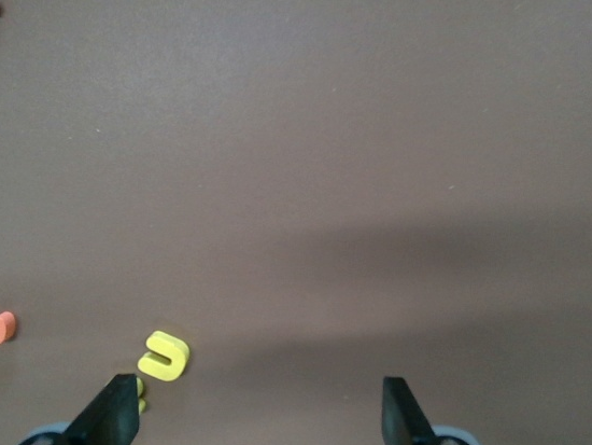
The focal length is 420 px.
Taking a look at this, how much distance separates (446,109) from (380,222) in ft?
0.208

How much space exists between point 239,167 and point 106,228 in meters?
0.081

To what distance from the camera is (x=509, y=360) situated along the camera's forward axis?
0.735ft

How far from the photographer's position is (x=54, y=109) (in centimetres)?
21.4

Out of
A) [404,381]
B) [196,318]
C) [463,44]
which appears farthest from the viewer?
[196,318]

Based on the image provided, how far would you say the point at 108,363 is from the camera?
0.237 metres

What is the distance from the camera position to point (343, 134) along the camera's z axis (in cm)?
20.9

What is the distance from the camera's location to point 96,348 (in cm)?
23.6

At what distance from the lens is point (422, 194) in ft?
0.695

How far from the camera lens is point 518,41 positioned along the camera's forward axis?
19.8 cm

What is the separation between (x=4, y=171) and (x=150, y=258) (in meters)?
0.090

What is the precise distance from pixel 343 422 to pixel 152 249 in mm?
146

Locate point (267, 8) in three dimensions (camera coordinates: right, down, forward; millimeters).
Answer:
(-14, -102, 201)

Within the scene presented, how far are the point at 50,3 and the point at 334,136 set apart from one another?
0.155 meters

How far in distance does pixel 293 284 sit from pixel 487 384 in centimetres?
12.1

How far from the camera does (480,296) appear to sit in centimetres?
21.9

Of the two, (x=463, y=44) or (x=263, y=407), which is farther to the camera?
(x=263, y=407)

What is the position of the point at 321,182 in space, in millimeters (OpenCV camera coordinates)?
(13, -20, 213)

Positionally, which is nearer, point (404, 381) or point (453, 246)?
point (404, 381)

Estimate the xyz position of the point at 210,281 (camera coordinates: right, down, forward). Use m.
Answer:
(-0.047, 0.032, 0.225)

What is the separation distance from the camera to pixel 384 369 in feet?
0.750

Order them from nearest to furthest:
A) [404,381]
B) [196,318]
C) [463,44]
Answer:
1. [404,381]
2. [463,44]
3. [196,318]

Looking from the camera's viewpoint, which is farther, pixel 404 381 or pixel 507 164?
pixel 507 164
